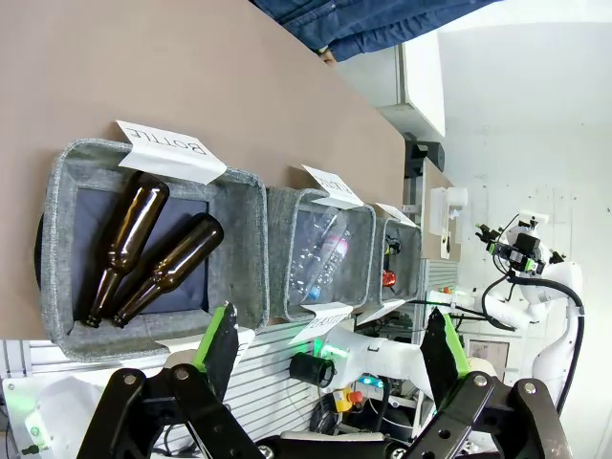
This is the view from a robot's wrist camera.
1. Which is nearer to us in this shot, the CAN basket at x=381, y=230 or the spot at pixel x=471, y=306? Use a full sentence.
From the camera's viewpoint, the closer of the CAN basket at x=381, y=230 and the spot at pixel x=471, y=306 is the CAN basket at x=381, y=230.
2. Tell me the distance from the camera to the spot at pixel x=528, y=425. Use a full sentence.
The camera sees the spot at pixel x=528, y=425 at a depth of 75 mm.
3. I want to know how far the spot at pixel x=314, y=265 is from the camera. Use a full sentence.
The camera sees the spot at pixel x=314, y=265 at a depth of 748 mm.
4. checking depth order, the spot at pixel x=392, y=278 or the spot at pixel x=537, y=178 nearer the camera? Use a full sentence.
Between the spot at pixel x=392, y=278 and the spot at pixel x=537, y=178, the one more in the foreground is the spot at pixel x=392, y=278.
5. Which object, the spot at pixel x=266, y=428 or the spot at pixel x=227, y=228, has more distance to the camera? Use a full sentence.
Comparing how far the spot at pixel x=266, y=428 and the spot at pixel x=227, y=228 are from the camera, the farther is the spot at pixel x=266, y=428.
